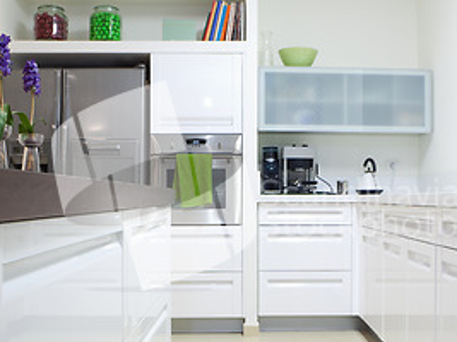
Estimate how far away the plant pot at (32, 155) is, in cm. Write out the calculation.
Opposite edges: (31, 133), (27, 171)
True span ≈ 9.7 cm
Apparent span = sqrt((31 - 27)^2 + (171 - 133)^2) = 38 px
Focal length ≈ 590 px
Depth = focal length * true span / apparent span = 590 * 9.7 / 38 = 150.6 cm
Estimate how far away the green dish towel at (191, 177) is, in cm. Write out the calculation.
Opposite edges: (192, 153), (192, 207)
True span ≈ 34.9 cm
Apparent span = 207 - 153 = 54 px
Depth = focal length * true span / apparent span = 590 * 34.9 / 54 = 381.3 cm
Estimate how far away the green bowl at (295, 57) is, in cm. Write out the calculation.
Opposite edges: (278, 54), (317, 54)
True span ≈ 28.2 cm
Apparent span = 317 - 278 = 39 px
Depth = focal length * true span / apparent span = 590 * 28.2 / 39 = 426.6 cm
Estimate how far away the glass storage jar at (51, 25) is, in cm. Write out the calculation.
Opposite edges: (51, 5), (51, 40)
True span ≈ 23.2 cm
Apparent span = 40 - 5 = 35 px
Depth = focal length * true span / apparent span = 590 * 23.2 / 35 = 391.1 cm
